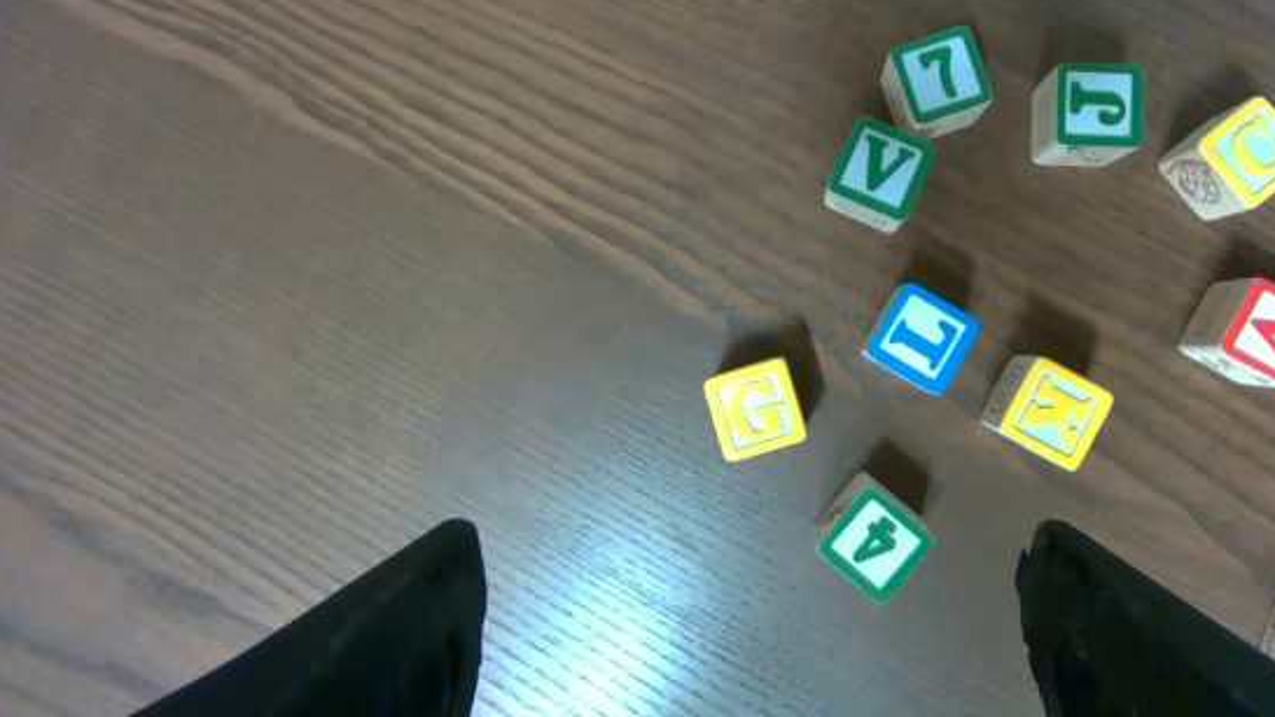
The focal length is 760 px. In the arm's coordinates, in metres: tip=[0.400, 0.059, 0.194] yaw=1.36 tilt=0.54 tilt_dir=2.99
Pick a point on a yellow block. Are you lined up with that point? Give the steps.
Yellow block: pixel (753, 398)
Spot straight below the gripper: (760, 433)
Gap right in the image ≈ -0.003 m
Gap up in the image ≈ 0.012 m
Image right, in the arm's axes = (cos(yaw), sin(yaw)) = (cos(1.36), sin(1.36)) = (0.209, 0.978)
Image up, in the arm's axes = (-sin(yaw), cos(yaw)) = (-0.978, 0.209)
Move = gap right × image right + gap up × image up = -0.003 × (0.209, 0.978) + 0.012 × (-0.978, 0.209) = (-0.012, 0.000) m
New position = tip + move = (0.400, 0.059) + (-0.012, 0.000) = (0.388, 0.059) m
Distance to move = √((-0.012)² + 0.000²) = 0.012 m
Lined up (within 0.02 m)? 0.012 < 0.02, so yes
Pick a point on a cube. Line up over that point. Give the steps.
Cube: pixel (1241, 155)
Spot straight below the gripper: (760, 433)
Gap right in the image ≈ 0.167 m
Gap up in the image ≈ 0.098 m
Image right, in the arm's axes = (cos(yaw), sin(yaw)) = (cos(1.36), sin(1.36)) = (0.209, 0.978)
Image up, in the arm's axes = (-sin(yaw), cos(yaw)) = (-0.978, 0.209)
Move = gap right × image right + gap up × image up = 0.167 × (0.209, 0.978) + 0.098 × (-0.978, 0.209) = (-0.061, 0.184) m
New position = tip + move = (0.400, 0.059) + (-0.061, 0.184) = (0.339, 0.243) m
Distance to move = √((-0.061)² + 0.184²) = 0.194 m
Lined up already (within 0.02 m)? 0.194 ≥ 0.02, so no
